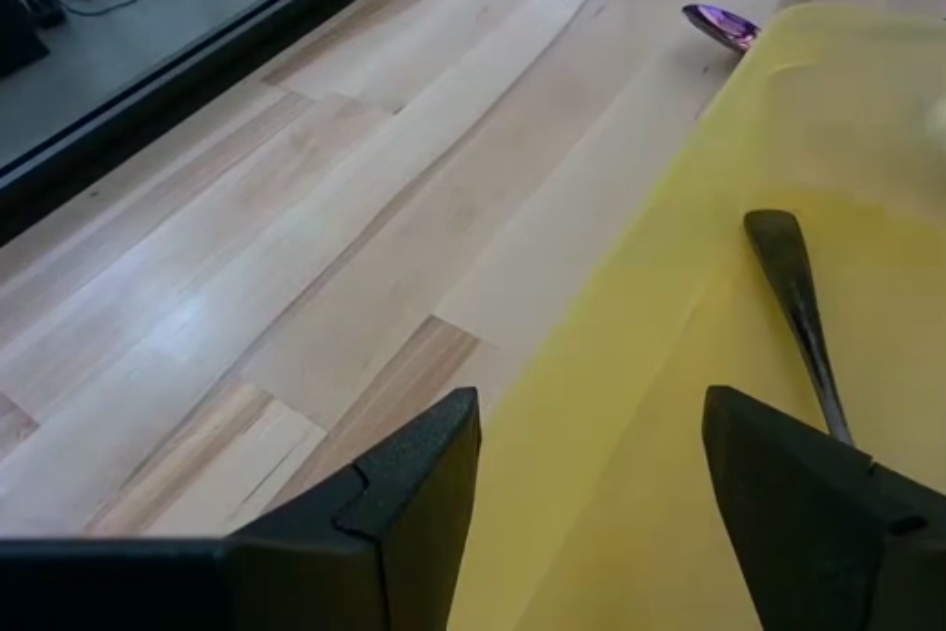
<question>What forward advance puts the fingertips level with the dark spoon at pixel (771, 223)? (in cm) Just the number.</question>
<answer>12.1</answer>
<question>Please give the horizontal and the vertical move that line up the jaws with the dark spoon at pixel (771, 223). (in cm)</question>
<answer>7.6 right / 1.0 up</answer>
